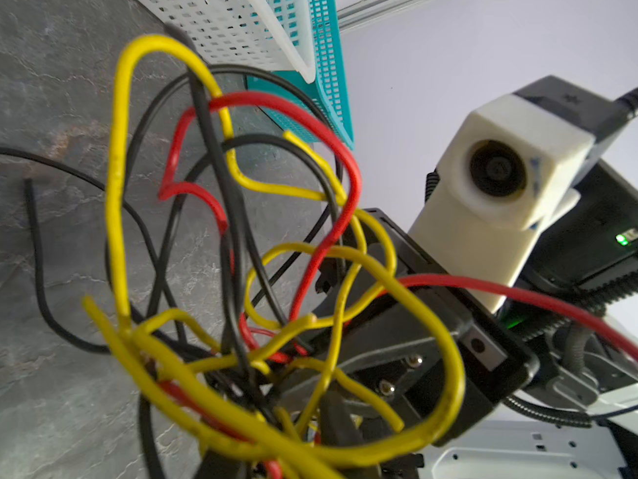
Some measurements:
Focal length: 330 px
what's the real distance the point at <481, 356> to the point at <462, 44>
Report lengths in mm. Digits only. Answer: 784
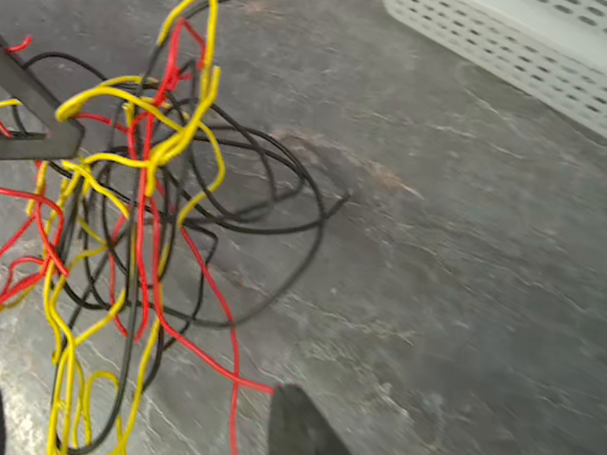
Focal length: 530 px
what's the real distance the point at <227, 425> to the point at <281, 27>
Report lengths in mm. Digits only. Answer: 272
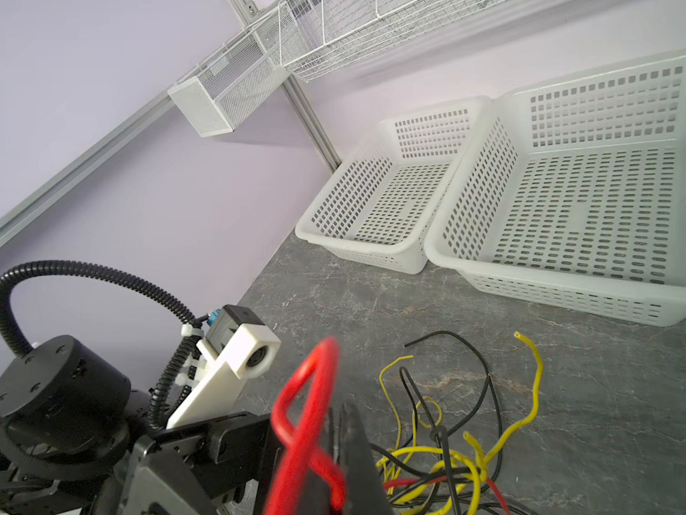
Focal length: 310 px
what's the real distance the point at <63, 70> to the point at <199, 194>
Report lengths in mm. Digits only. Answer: 291
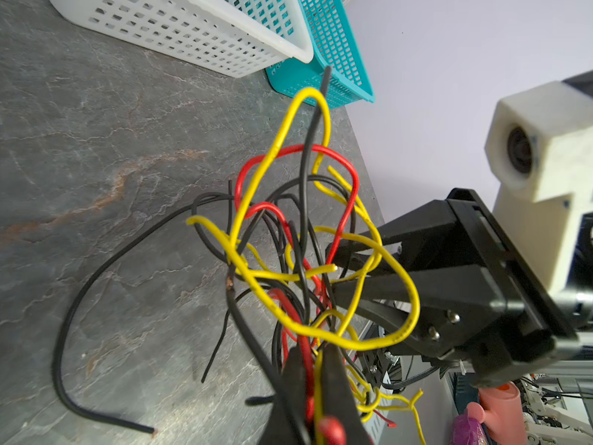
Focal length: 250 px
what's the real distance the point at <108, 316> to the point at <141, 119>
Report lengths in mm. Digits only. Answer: 157
